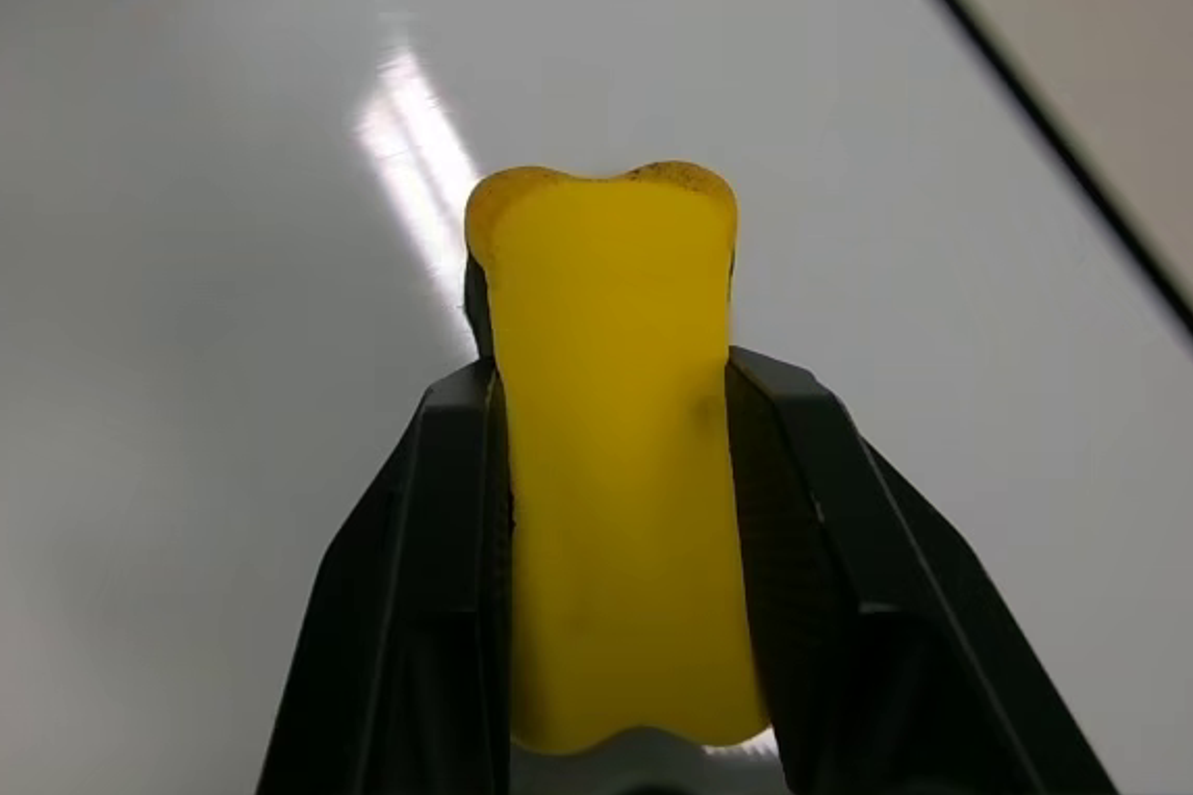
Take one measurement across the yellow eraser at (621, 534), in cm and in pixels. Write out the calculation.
Physical size ≈ 6.1 cm
Edges: (600, 178), (633, 727)
Size in the image = √((633 − 600)² + (727 − 178)²) = 550 px
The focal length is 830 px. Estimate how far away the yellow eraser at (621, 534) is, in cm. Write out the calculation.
Depth = focal length × physical size / size in the image = 830 × 6.1 / 550 = 9.2 cm
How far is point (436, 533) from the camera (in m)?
0.067
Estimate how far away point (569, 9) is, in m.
0.136
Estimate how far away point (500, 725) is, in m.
0.067
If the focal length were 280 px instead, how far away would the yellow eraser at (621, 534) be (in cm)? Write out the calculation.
Depth = focal length × physical size / size in the image = 280 × 6.1 / 550 = 3.1 cm
